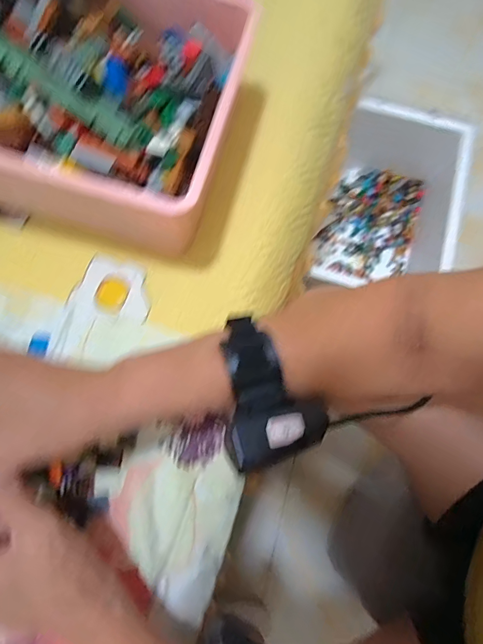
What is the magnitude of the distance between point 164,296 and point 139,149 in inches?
5.27

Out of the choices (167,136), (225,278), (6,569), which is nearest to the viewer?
(6,569)

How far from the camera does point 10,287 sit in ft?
1.24

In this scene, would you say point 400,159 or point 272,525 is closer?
point 272,525

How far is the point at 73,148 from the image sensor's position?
0.32 meters

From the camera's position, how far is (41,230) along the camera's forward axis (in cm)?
39.9

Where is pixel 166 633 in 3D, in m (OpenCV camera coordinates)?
(-0.057, 0.236, 0.295)

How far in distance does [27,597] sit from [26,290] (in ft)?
0.85

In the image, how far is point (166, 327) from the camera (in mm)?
372

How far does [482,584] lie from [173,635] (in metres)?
0.26

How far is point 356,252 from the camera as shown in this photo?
0.89 m

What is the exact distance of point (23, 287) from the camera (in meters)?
0.38

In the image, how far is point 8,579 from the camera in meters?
0.23

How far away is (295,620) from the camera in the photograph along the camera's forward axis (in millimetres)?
671

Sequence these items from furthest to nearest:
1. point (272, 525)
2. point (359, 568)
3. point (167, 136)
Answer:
point (272, 525)
point (359, 568)
point (167, 136)

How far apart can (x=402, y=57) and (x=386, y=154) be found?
10.05 inches

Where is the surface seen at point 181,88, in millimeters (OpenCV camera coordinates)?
(-53, -207, 345)

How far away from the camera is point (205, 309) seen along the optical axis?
1.251 feet

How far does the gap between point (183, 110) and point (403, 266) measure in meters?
0.68

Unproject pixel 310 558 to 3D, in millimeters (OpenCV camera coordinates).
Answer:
(133, 454, 746)

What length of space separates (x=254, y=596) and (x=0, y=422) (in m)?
0.63

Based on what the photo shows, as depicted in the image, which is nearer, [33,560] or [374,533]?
[33,560]

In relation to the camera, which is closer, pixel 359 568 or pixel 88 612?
pixel 88 612
